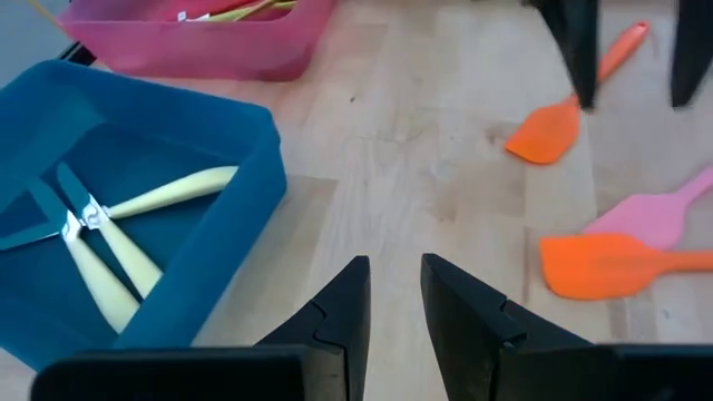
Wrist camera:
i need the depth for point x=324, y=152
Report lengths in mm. 308
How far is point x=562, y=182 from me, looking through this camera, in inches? 10.4
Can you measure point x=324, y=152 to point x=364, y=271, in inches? 8.9
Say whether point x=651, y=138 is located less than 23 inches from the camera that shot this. yep
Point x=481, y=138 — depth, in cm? 29.5
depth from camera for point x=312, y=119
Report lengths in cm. 33.2
